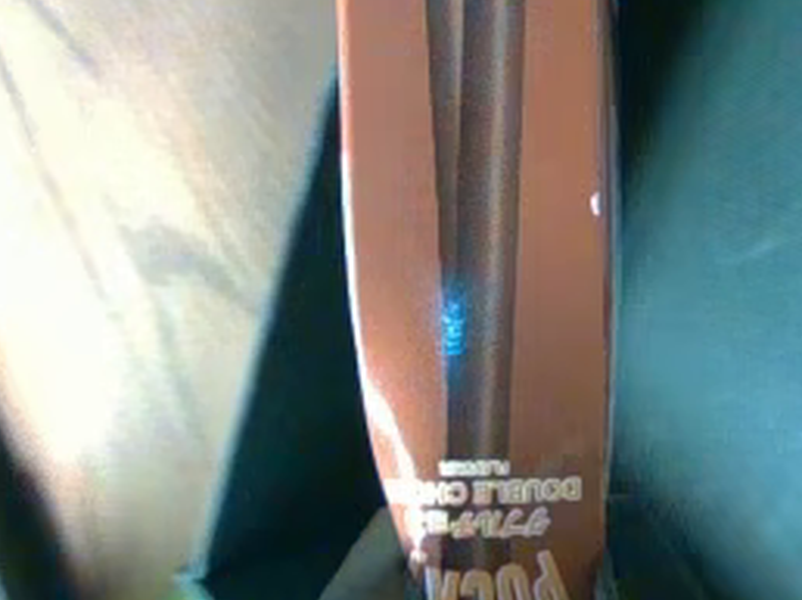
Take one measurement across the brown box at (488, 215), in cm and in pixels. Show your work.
Actual size ≈ 2.0 cm
Endpoints: (348, 219), (609, 212)
Apparent size = √((609 − 348)² + (219 − 212)²) = 261 px
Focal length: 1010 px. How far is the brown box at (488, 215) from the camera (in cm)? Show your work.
Depth = focal length × actual size ÷ apparent size = 1010 × 2.0 ÷ 261 = 7.7 cm
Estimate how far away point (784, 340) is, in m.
0.20
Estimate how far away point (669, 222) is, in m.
0.21
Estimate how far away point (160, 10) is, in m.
0.36
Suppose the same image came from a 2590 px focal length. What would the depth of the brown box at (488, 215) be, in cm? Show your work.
Depth = focal length × actual size ÷ apparent size = 2590 × 2.0 ÷ 261 = 19.8 cm
